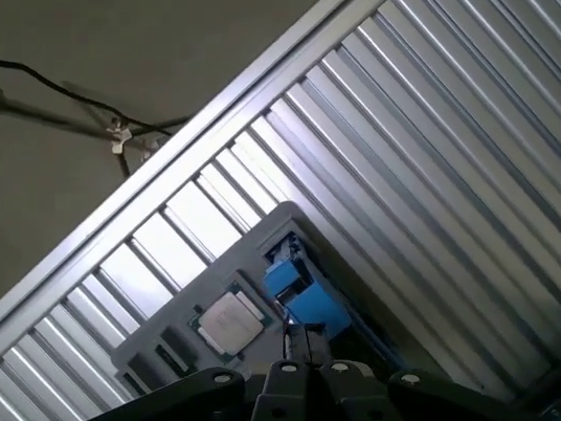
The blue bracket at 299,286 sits 21.0 centimeters from the camera.
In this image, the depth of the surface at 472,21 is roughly 35.2 centimeters.
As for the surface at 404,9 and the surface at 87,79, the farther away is the surface at 87,79.
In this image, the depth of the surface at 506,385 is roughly 35.2 centimeters.
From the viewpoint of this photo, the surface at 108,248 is 35.1 centimeters away.
